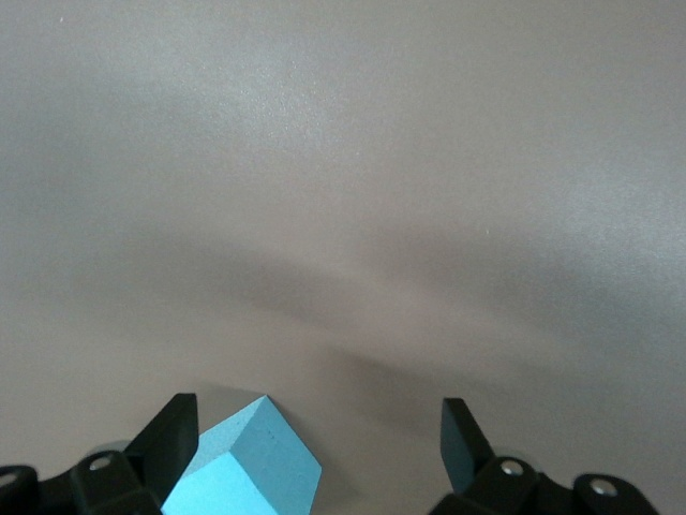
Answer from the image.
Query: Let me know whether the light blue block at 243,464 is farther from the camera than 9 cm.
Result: Yes.
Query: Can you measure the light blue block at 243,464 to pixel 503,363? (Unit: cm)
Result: Roughly 15.3 cm.
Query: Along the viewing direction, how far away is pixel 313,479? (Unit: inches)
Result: Roughly 9.9 in.
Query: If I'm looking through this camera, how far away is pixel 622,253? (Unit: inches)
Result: Roughly 8.7 in.
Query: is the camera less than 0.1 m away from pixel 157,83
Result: No.
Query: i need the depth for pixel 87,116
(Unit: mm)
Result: Roughly 238 mm.
